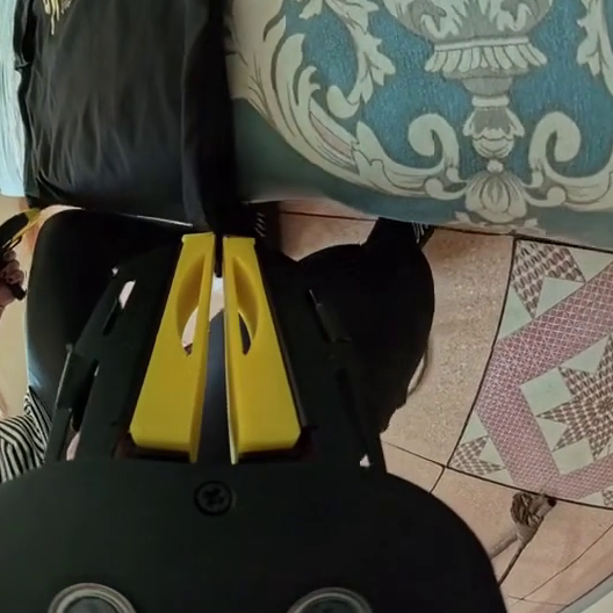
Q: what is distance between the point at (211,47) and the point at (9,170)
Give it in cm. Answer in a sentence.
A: A straight line from the point at (211,47) to the point at (9,170) would be 72.6cm long.
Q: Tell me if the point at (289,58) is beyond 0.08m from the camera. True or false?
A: true
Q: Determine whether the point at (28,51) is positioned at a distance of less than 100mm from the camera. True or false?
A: false
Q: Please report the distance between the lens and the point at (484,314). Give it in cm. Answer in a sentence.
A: The distance between the lens and the point at (484,314) is 52.0cm.
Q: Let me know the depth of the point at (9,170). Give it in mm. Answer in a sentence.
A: The camera is separated from the point at (9,170) by 466mm.
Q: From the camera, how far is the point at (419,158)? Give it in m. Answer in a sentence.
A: The depth of the point at (419,158) is 0.101m.
